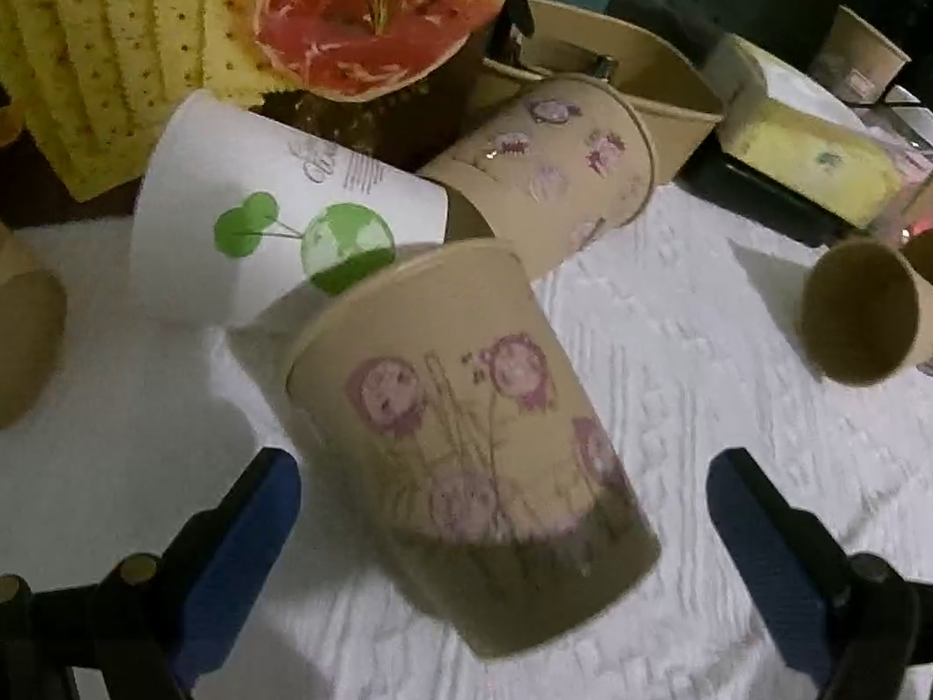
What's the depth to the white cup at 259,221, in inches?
4.9 in.
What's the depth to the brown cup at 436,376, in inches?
4.2 in.
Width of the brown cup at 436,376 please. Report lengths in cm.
5.5 cm.
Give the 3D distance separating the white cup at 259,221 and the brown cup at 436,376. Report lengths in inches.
2.4 in.
